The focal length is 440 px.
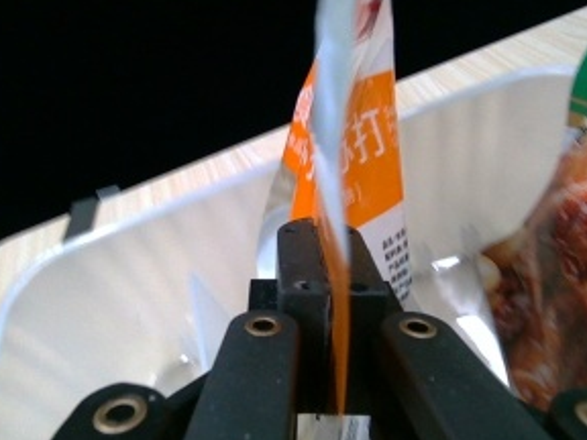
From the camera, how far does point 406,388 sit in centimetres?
6.1

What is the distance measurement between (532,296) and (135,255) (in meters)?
0.16

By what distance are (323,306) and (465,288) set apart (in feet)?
0.55

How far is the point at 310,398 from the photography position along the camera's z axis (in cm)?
8.1

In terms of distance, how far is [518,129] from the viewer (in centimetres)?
19.1

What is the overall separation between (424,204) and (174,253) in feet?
0.38

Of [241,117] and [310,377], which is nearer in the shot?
[310,377]

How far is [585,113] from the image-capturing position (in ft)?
0.53

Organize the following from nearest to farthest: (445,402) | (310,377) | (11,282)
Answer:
(445,402) < (310,377) < (11,282)

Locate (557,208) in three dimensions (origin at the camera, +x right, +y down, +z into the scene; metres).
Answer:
(0.095, -0.004, 0.165)

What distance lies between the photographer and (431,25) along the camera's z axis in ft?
2.75

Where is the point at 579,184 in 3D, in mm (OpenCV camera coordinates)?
(98, -12, 156)

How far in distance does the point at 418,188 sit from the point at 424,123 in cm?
3.3

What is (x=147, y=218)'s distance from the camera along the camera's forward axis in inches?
6.74

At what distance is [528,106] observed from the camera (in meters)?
0.18

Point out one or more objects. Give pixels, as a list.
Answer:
- clear bin (133,284)

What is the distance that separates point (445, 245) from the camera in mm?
231

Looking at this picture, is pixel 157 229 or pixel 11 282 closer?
pixel 157 229
